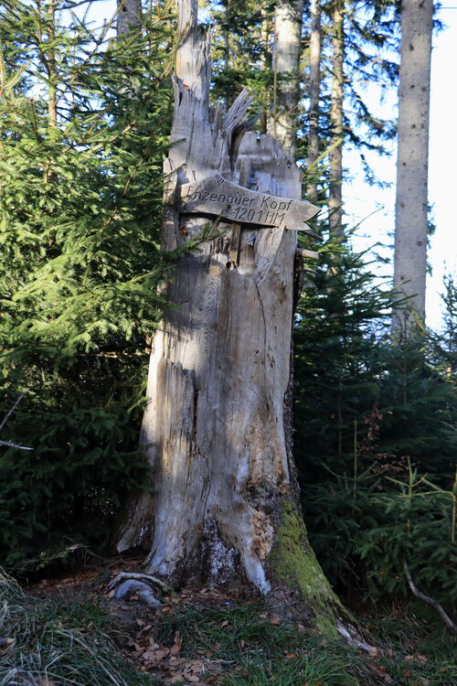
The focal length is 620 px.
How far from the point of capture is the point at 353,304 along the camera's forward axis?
21.3 feet

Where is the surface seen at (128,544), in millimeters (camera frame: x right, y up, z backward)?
(-808, -1626, -4996)

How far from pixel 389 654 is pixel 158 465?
220 centimetres

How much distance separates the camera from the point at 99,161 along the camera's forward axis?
5297mm

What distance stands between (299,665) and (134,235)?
3.30m

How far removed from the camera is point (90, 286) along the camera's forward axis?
4.85 m

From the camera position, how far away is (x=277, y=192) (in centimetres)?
531

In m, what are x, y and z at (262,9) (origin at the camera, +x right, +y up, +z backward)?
(0.74, 7.21, -13.39)

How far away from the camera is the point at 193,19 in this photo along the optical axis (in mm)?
5191

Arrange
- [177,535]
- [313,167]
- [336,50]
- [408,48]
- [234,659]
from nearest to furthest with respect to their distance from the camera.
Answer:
1. [234,659]
2. [177,535]
3. [313,167]
4. [408,48]
5. [336,50]

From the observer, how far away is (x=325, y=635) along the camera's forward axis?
4.20 m

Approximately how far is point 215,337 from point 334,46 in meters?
15.9

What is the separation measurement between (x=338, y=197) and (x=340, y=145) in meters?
1.56

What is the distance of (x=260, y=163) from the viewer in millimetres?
5359

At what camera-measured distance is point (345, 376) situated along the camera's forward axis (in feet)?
21.4

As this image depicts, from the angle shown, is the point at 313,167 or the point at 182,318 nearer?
the point at 182,318

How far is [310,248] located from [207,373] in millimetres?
2652

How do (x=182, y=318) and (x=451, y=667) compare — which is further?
(x=182, y=318)

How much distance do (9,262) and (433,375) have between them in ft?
17.3

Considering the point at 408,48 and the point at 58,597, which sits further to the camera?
the point at 408,48

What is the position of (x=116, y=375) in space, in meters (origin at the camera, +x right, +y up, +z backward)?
(-1.01, -0.29, -5.57)

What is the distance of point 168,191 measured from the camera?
5.04 m

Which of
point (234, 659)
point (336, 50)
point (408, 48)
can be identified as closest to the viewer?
point (234, 659)
